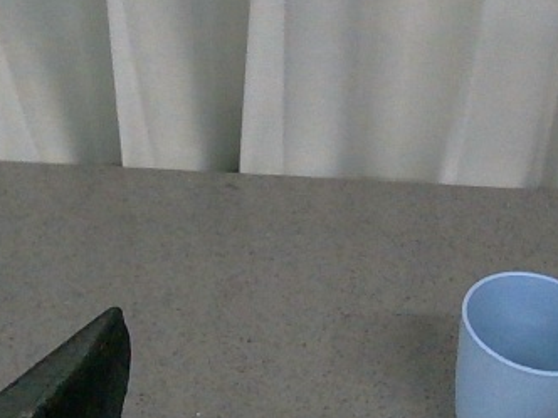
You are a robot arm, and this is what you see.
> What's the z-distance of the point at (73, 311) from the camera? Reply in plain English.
Somewhere near 0.514 metres.
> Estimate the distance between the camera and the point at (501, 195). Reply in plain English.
0.646 metres.
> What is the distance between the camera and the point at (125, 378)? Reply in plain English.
0.103 metres from the camera.
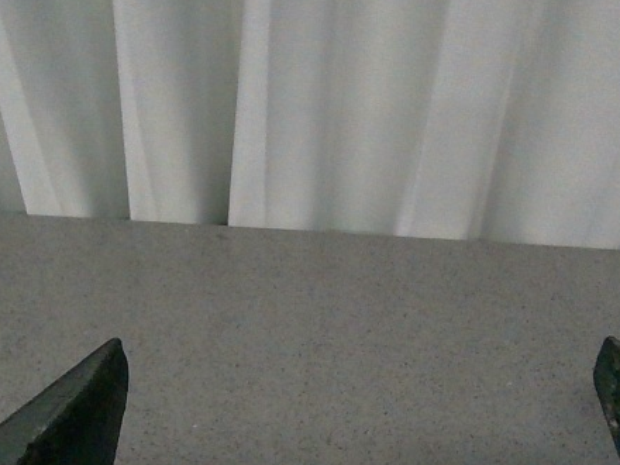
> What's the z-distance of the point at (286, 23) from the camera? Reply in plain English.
Somewhere near 0.542 metres.
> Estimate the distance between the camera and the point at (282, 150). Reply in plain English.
0.618 metres.
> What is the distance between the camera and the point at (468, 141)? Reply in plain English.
0.601 metres from the camera.
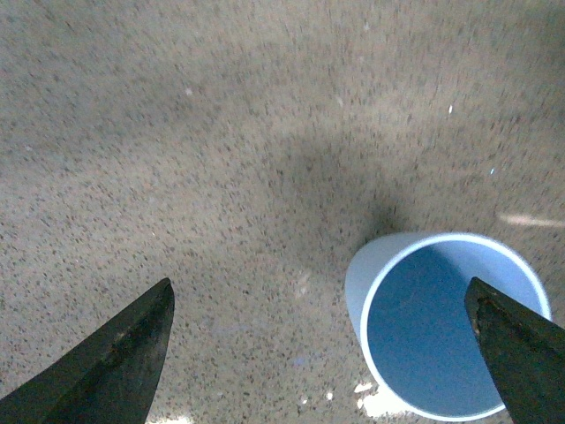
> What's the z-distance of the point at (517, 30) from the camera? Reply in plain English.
Somewhere near 0.254 metres.
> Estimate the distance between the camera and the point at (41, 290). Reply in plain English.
0.243 metres.
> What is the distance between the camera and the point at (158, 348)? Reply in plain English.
0.090 metres from the camera.
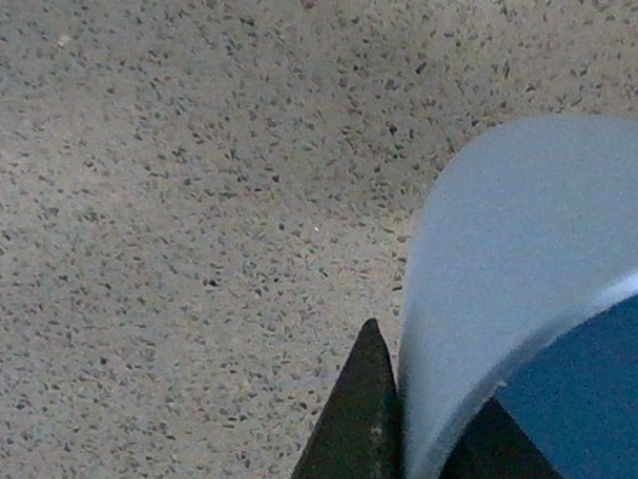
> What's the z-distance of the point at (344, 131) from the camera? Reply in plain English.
Somewhere near 0.224 metres.
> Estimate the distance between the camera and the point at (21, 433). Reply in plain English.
0.248 metres.
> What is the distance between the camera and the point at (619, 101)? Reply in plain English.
0.213 metres from the camera.
